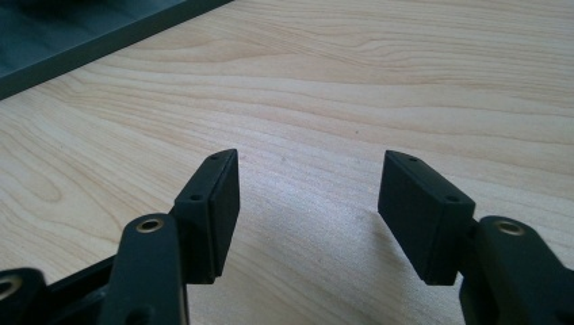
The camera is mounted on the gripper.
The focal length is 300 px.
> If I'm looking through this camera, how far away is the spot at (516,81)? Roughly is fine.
14 centimetres
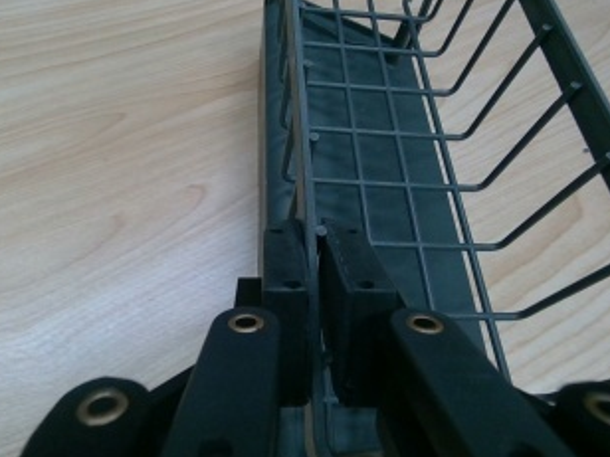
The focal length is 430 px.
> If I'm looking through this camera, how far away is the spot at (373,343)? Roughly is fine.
8 centimetres
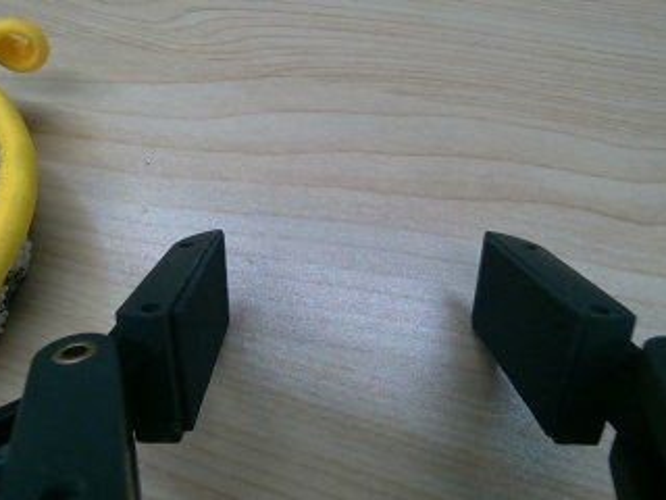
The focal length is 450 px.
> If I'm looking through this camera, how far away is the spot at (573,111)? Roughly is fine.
14 centimetres
